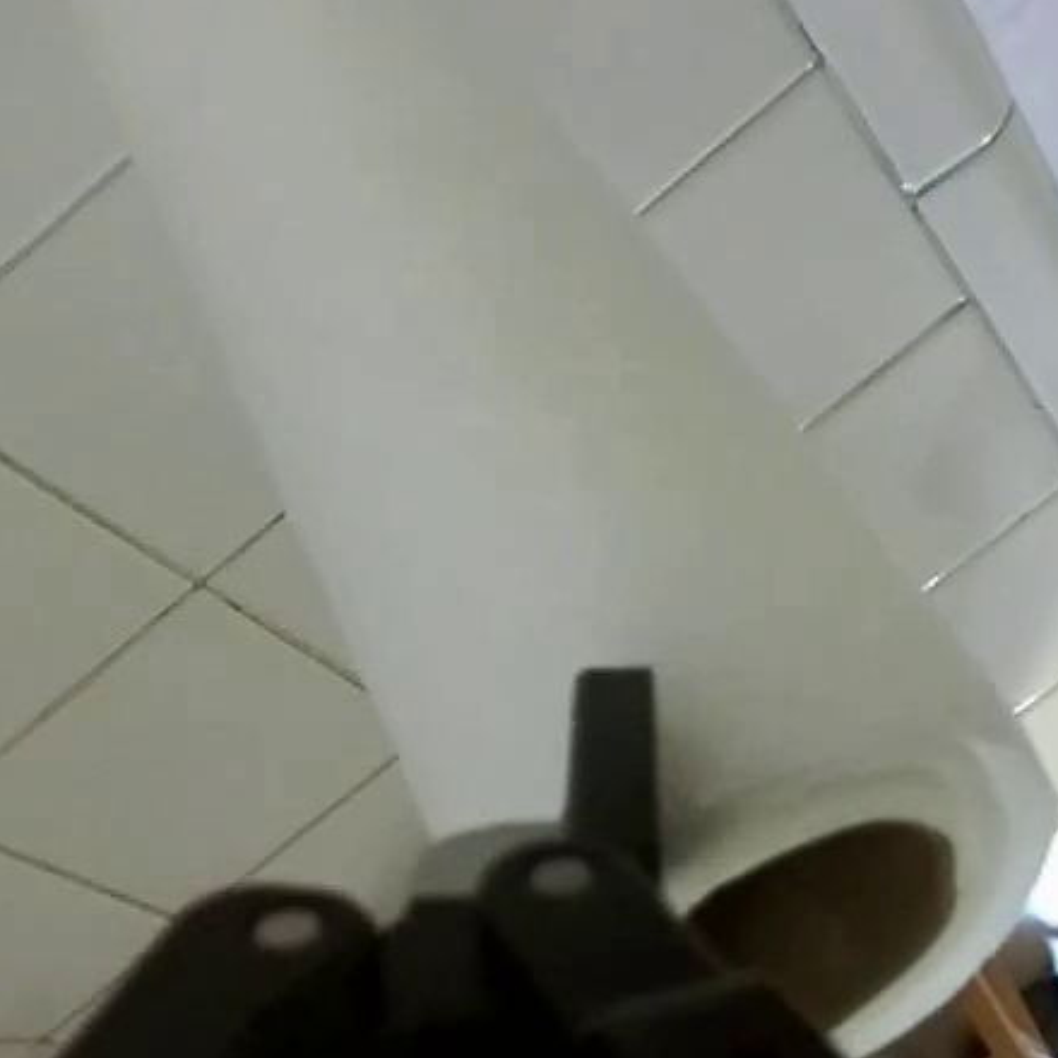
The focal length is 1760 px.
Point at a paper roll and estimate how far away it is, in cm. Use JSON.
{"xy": [573, 515], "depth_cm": 18.4}
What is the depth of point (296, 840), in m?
0.591
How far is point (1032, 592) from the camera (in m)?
0.659
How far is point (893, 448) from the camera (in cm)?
57.3
